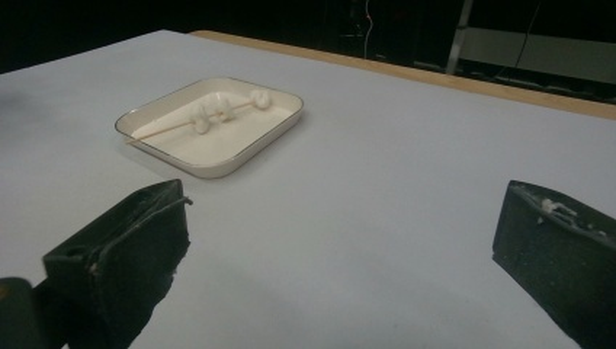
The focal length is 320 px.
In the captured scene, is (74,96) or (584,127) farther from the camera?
(74,96)

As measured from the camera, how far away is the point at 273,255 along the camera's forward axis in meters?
0.205

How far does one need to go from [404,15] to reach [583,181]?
1665mm

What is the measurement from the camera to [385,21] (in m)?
1.742

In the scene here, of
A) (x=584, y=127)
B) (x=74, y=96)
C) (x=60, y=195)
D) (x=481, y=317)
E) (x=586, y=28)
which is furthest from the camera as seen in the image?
(x=586, y=28)

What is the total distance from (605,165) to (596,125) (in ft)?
0.248

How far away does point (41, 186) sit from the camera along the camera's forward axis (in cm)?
26.3

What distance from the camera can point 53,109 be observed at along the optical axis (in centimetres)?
37.3

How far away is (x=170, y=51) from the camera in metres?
0.537

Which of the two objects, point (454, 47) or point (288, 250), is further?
point (454, 47)

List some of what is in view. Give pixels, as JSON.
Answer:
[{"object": "white square tray", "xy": [175, 154]}]

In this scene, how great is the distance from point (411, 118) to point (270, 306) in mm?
249

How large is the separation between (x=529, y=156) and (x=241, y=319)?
0.908 ft

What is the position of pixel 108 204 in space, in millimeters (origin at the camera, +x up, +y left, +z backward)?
(-23, 155, -244)

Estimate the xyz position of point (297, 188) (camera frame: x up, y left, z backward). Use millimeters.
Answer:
(-11, 8, -256)

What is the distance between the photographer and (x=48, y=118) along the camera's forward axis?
0.356 m

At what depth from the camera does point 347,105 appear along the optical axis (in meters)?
0.368

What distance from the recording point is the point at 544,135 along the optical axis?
30.6 cm
